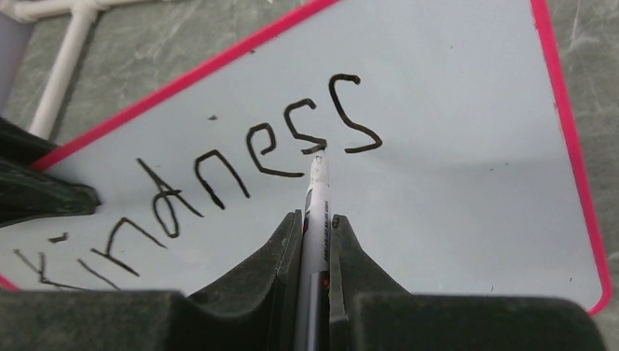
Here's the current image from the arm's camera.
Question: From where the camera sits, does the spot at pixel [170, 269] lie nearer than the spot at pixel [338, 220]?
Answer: No.

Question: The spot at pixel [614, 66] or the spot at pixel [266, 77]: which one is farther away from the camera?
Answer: spot at pixel [614, 66]

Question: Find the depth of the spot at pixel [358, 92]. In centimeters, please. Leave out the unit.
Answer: 19.4

